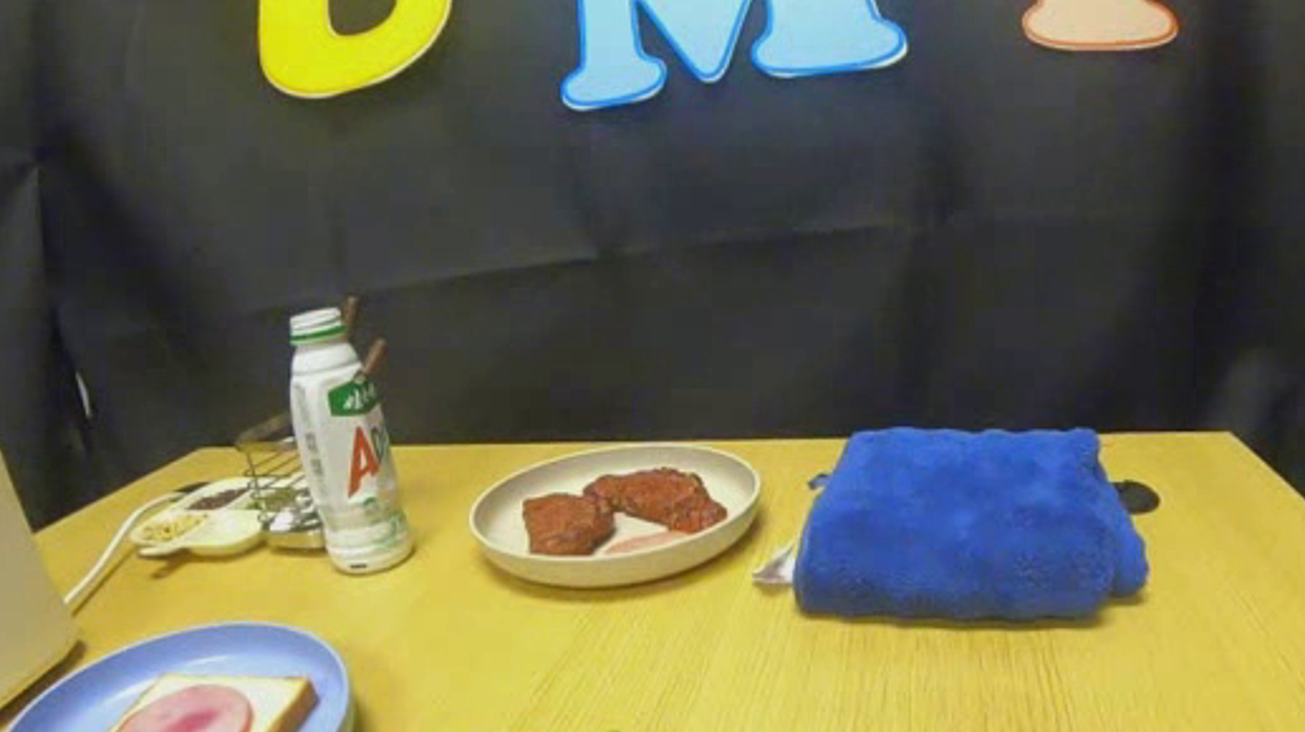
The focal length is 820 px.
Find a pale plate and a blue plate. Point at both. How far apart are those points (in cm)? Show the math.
Pale plate: at (622, 566), depth ~ 48.6 cm
Blue plate: at (82, 697), depth ~ 33.7 cm
Difference in the image plane ~ 30.8 cm
Depth difference = 48.6 - 33.7 = 14.9 cm
Straight-line distance = sqrt(difference in the image plane**2 + depth difference**2) = sqrt(30.8**2 + 14.9**2) = 34.2 cm
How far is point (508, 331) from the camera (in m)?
0.842
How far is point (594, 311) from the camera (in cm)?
82.1
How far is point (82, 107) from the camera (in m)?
0.779
